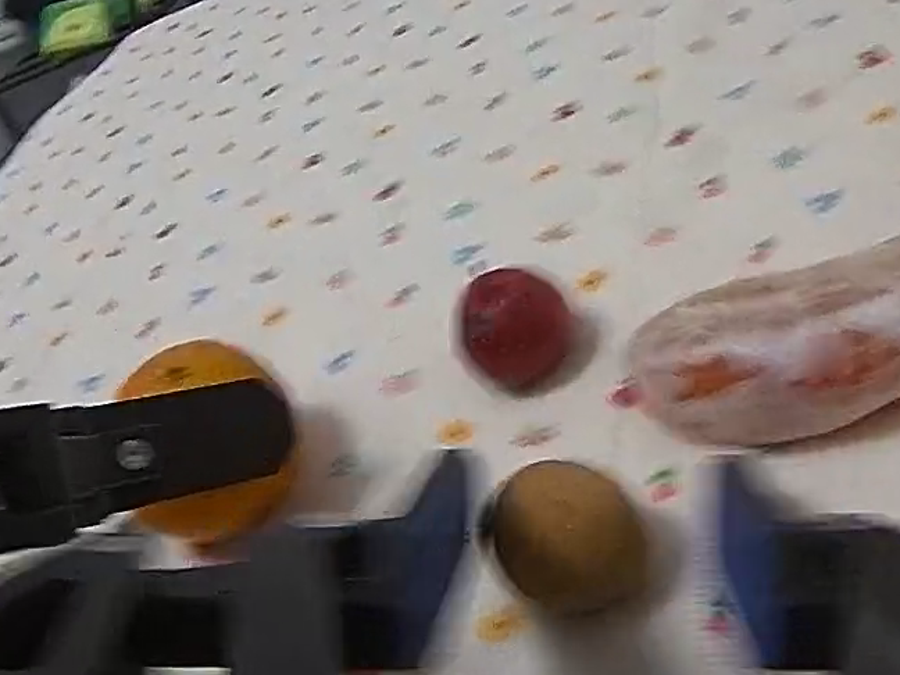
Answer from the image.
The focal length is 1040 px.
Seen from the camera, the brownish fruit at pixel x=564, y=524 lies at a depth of 15.5 cm.
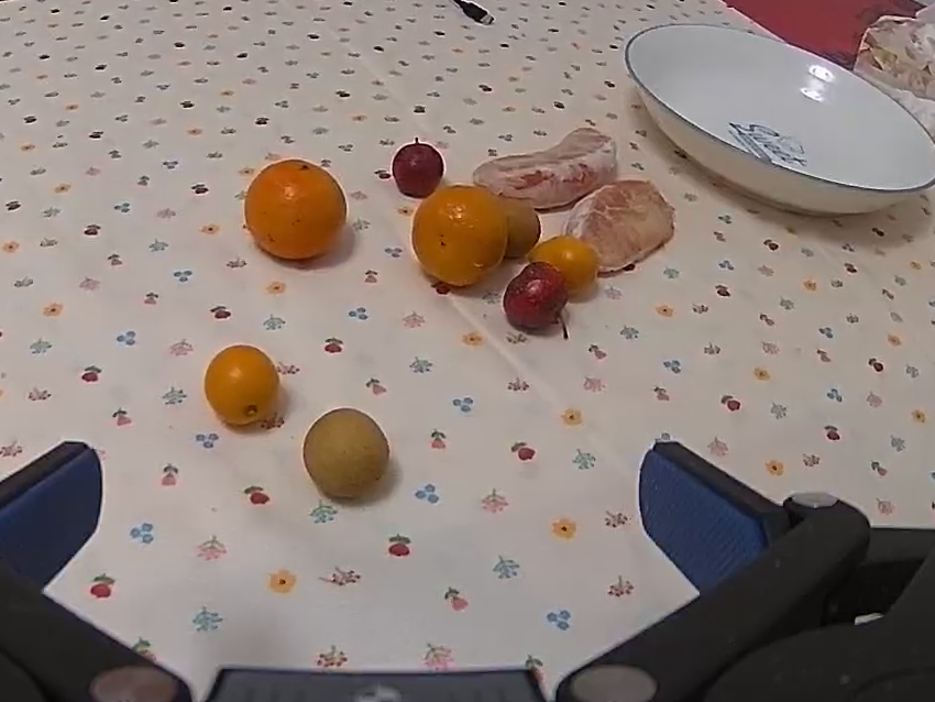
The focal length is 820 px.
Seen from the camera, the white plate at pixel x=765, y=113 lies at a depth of 48.8 cm.
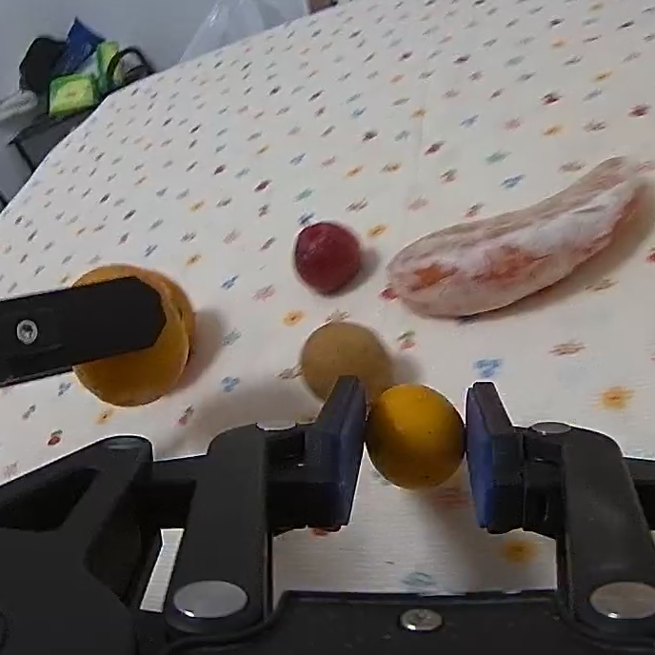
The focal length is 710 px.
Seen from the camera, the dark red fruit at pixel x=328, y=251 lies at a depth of 24.6 cm.
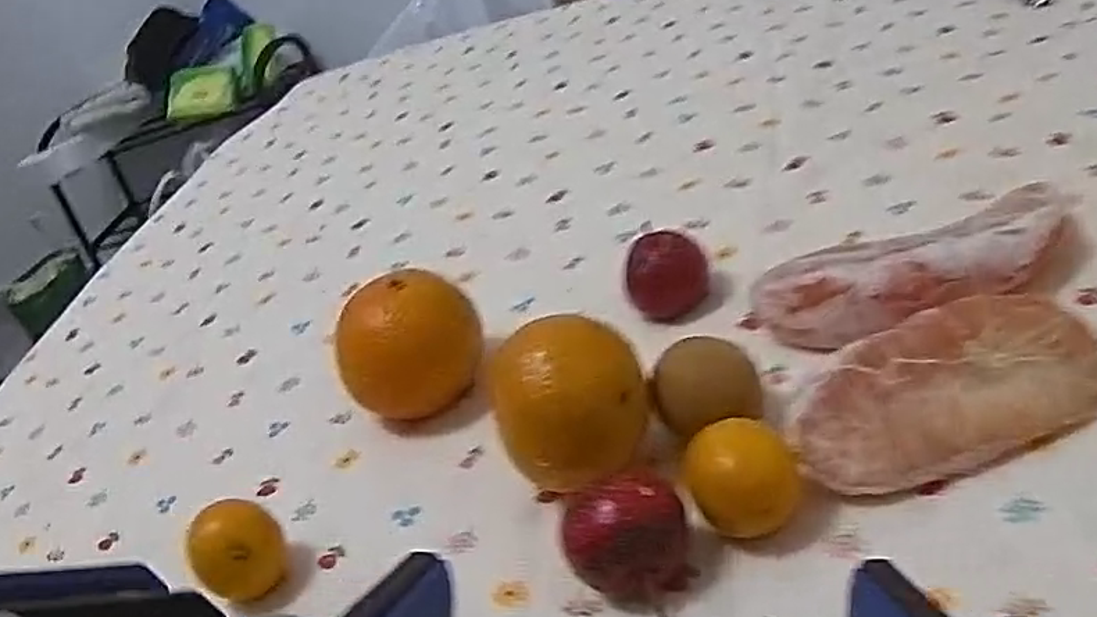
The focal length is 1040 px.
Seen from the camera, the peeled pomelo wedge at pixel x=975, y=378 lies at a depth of 21.2 cm.
